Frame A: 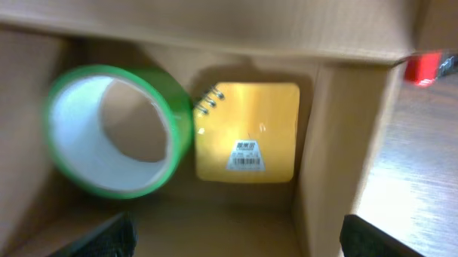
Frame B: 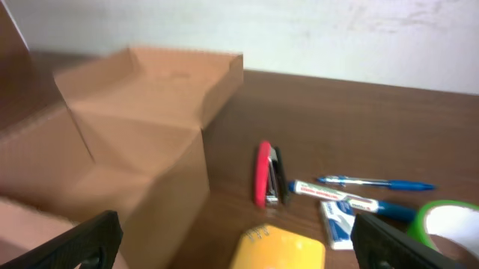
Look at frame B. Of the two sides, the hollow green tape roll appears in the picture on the right.
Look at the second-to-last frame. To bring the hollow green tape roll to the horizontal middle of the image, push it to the right.
